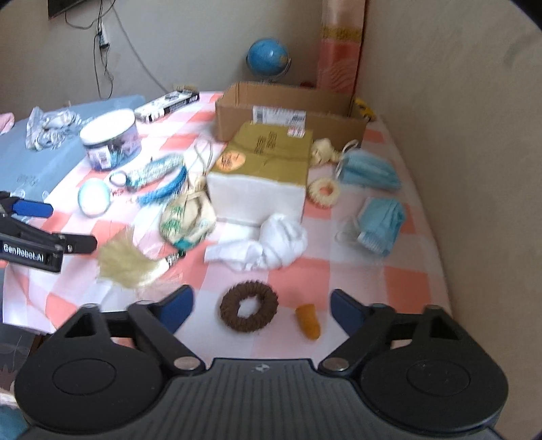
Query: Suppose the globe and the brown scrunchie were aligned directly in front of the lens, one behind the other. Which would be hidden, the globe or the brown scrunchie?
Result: the globe
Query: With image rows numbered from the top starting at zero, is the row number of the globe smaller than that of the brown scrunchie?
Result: yes
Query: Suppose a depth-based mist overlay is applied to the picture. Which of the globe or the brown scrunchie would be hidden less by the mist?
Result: the brown scrunchie
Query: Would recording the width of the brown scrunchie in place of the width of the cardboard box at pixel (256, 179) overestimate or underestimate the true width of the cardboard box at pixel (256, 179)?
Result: underestimate
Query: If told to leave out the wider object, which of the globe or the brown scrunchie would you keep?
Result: the brown scrunchie
